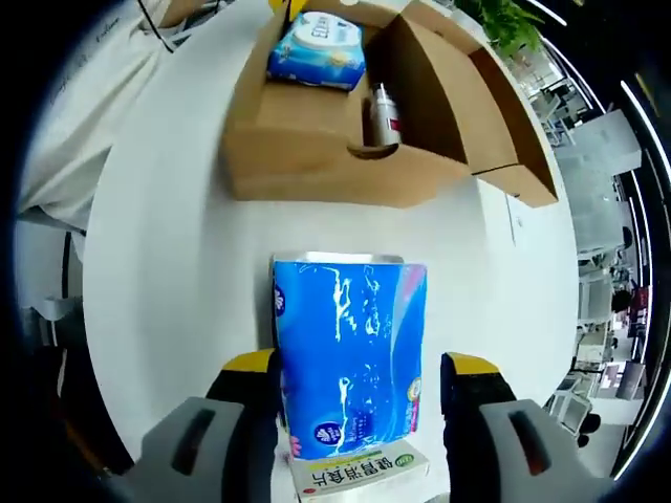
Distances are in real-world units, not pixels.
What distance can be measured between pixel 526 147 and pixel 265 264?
324 mm

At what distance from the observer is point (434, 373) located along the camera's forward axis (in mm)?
207

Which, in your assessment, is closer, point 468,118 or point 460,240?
point 468,118

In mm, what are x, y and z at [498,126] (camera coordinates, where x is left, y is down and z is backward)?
(-171, -153, -185)

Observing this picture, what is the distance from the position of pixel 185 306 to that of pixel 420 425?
10.76 inches

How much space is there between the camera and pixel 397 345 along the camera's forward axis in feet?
0.42

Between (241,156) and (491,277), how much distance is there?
30.5 cm

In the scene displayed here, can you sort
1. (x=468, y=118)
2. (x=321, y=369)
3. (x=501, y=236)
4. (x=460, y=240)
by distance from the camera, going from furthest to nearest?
(x=501, y=236)
(x=460, y=240)
(x=468, y=118)
(x=321, y=369)

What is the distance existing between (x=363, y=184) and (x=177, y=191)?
6.35 inches

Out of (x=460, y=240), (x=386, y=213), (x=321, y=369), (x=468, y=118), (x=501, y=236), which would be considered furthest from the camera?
(x=501, y=236)

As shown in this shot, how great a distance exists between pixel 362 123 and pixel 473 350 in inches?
11.83

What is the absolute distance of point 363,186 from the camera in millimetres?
157

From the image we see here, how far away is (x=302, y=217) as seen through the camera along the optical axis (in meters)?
0.18

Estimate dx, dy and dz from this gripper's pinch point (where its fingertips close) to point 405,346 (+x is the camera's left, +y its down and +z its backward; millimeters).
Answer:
(-22, 2, -2)

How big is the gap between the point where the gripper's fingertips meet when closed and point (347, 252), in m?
0.09

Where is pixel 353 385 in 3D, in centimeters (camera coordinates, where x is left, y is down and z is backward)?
(0.0, 7.5, -11.2)

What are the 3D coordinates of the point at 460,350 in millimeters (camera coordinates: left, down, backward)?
(-128, 113, -224)

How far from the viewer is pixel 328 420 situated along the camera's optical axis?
104mm

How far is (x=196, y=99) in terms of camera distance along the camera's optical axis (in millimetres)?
149

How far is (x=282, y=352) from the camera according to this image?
0.10 m

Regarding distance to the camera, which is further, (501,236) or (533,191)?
(501,236)

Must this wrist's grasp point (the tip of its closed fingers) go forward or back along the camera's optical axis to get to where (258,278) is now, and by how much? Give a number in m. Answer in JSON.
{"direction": "forward", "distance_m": 0.033}

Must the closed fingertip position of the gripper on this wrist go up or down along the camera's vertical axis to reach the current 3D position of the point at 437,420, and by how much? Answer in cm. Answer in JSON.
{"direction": "down", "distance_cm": 15.0}

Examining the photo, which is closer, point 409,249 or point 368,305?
point 368,305

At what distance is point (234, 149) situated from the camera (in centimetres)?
9.0

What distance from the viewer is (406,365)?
0.419 ft
